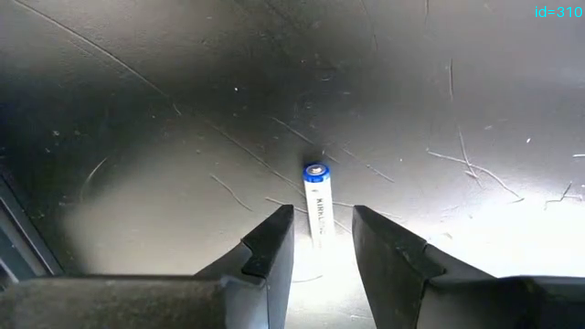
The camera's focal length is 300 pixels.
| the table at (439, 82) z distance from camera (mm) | 107 |
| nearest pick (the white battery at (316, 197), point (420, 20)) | point (420, 20) |
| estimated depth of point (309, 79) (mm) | 101 |
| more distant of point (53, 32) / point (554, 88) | point (554, 88) |
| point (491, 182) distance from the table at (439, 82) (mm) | 59 |
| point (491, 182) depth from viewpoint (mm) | 134 |
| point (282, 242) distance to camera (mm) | 75 |
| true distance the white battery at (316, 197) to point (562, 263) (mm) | 165 |
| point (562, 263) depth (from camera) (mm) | 173 |
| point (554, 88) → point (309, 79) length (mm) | 96 |
